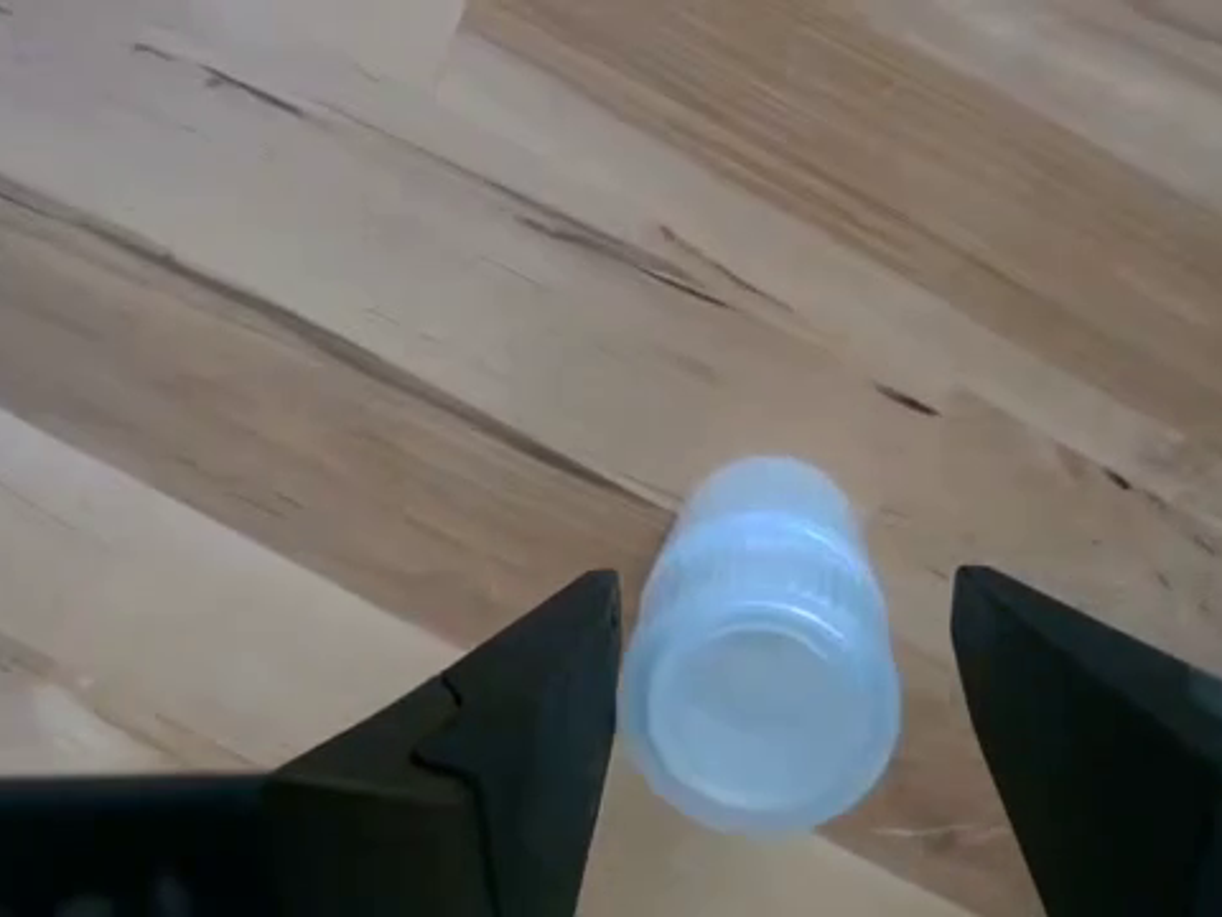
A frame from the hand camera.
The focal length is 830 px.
grip width for the small white bottle: 1.1 inches.
the small white bottle z-depth: 3.5 inches.
